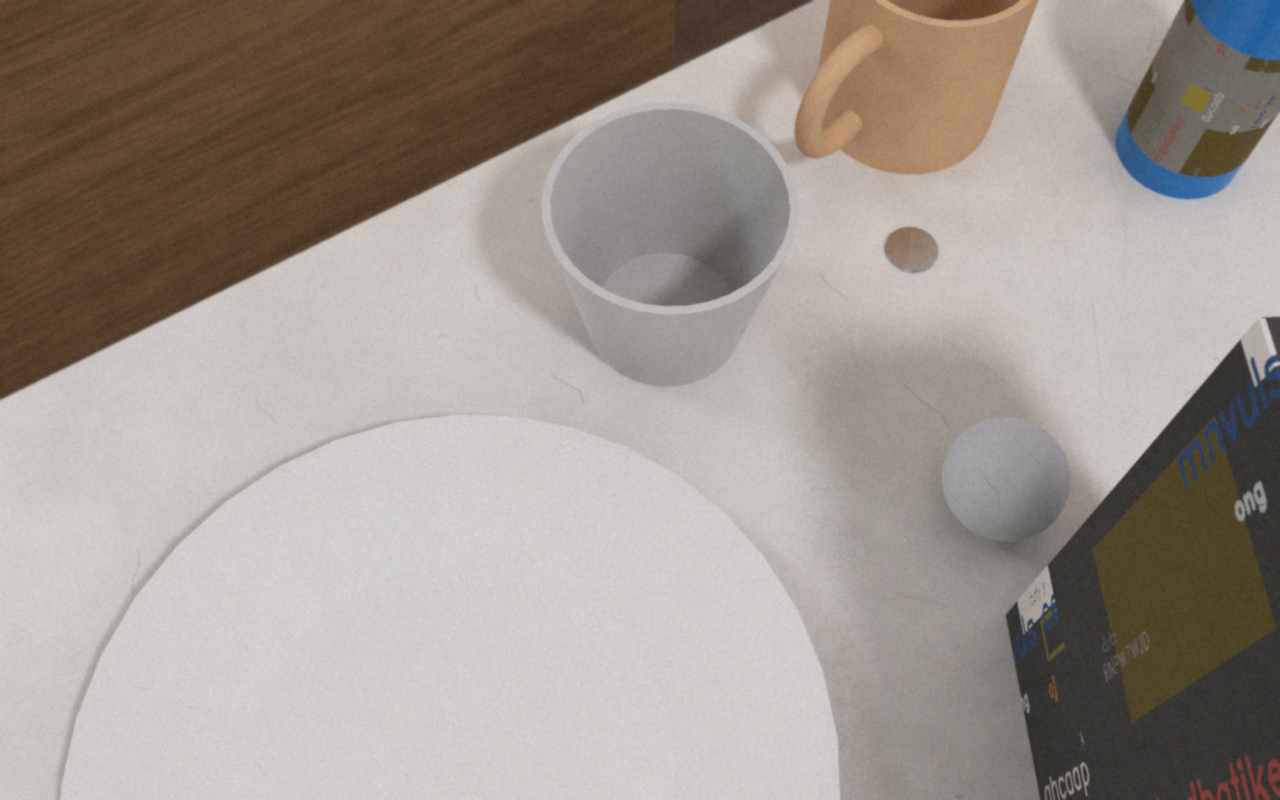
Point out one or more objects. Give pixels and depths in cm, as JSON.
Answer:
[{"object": "mug", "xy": [910, 80], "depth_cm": 48.0}, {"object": "coin", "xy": [911, 249], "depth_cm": 51.0}]

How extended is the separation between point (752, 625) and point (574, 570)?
64 millimetres

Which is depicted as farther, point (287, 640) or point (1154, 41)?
point (1154, 41)

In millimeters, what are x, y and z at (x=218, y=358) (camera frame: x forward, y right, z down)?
(489, -160, -16)

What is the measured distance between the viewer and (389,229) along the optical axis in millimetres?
516

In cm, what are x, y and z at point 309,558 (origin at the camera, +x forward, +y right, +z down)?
(44.2, -11.4, 5.5)

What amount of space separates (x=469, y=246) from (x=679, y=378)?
0.344 feet

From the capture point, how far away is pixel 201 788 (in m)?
0.410

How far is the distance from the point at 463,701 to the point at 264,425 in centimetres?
13.1

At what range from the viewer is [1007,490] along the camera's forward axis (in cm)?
42.3

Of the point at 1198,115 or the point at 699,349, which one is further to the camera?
the point at 1198,115

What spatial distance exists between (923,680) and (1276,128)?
291 millimetres

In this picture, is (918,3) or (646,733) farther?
(918,3)

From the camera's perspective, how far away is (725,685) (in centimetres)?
42.2

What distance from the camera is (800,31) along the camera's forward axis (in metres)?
0.563

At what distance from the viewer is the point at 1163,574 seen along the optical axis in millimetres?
315

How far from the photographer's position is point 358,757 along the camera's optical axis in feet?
1.370

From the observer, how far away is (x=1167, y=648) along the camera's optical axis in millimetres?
314
